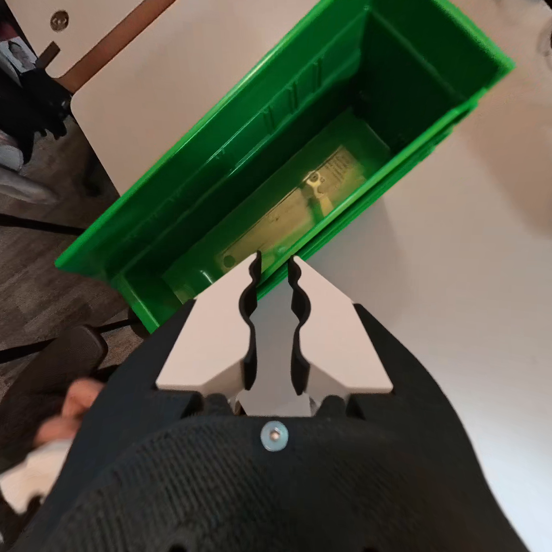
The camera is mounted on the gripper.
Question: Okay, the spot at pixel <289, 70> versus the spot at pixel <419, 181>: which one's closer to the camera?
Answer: The spot at pixel <289, 70> sits closer.

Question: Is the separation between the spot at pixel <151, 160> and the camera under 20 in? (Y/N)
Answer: Y

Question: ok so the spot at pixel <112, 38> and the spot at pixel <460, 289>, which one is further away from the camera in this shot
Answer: The spot at pixel <112, 38> sits farther back.

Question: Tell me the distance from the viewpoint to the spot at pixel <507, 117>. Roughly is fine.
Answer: I'd estimate 11 in.

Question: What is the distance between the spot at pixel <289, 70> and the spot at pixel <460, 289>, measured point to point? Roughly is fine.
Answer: 12 in

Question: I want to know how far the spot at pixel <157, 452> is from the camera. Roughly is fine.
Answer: I'd estimate 2 in.

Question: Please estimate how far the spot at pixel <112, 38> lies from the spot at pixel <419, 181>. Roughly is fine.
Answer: I'd say 20 in.

